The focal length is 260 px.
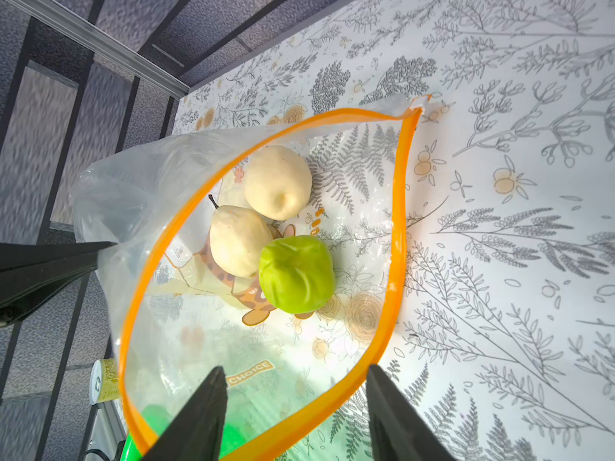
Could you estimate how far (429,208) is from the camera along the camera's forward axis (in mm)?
216

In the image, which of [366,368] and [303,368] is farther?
[303,368]

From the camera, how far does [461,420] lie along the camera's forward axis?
0.579 ft

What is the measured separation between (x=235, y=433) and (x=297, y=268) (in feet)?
0.705

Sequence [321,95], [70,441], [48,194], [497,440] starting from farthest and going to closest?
1. [70,441]
2. [48,194]
3. [321,95]
4. [497,440]

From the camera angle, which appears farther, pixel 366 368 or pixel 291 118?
pixel 291 118

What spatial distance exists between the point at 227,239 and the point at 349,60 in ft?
0.775

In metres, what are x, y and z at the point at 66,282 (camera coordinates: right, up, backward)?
(-0.143, -0.029, -0.143)

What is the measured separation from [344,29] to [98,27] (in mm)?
565

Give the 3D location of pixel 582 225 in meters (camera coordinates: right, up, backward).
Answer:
(0.160, 0.003, -0.161)

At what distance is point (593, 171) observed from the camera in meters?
0.163

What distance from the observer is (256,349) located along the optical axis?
30.6 centimetres

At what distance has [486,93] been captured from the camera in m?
0.207

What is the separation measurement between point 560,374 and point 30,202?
0.806 metres

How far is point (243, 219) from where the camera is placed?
274 millimetres

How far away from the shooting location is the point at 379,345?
8.17 inches

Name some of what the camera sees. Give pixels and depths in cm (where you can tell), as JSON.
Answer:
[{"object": "crinkly clear zip-top bag", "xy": [160, 168]}, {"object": "cream stemmed pear", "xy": [235, 239], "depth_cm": 26.7}]

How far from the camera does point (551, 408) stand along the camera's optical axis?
15.3cm
